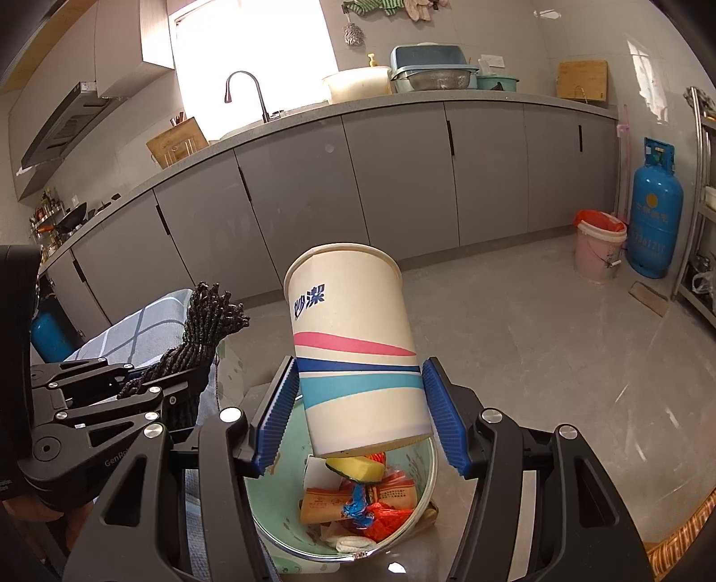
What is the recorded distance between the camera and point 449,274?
46.28 inches

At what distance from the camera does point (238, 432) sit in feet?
0.228

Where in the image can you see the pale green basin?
[427,465]

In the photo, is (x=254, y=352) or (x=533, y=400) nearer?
(x=533, y=400)

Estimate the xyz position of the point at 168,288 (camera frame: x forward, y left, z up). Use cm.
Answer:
(115.0, 95.2, 2.9)

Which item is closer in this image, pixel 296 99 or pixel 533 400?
pixel 533 400

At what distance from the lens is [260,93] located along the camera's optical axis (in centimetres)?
107.1

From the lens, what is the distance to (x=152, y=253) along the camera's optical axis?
1039mm

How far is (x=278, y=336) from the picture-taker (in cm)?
108.5

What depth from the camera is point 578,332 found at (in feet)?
2.402

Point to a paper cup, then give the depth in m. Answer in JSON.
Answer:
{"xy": [353, 348], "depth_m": 0.101}

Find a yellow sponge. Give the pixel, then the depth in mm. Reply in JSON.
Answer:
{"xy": [358, 468], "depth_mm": 289}

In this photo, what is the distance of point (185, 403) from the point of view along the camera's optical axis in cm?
13.2

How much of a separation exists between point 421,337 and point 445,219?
53.8 centimetres

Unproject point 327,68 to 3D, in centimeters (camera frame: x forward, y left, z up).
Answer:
(113.6, 17.1, 124.2)

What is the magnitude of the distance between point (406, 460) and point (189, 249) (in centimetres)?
118.1

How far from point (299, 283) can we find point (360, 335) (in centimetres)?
3.9

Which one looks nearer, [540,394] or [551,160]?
[540,394]

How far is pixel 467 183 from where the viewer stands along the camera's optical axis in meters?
1.042

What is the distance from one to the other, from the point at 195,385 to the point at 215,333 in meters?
0.040
